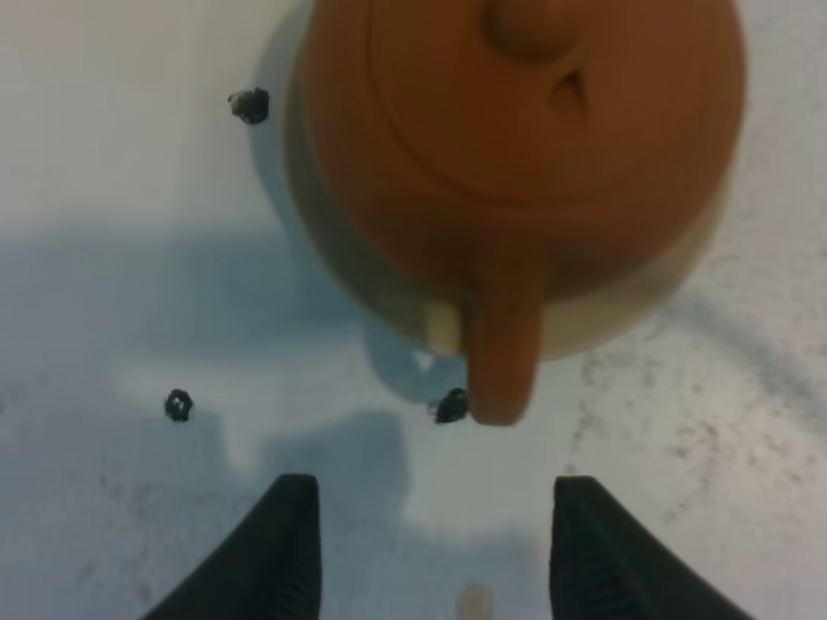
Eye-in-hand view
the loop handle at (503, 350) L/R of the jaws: right
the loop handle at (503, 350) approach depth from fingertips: 3.0 cm
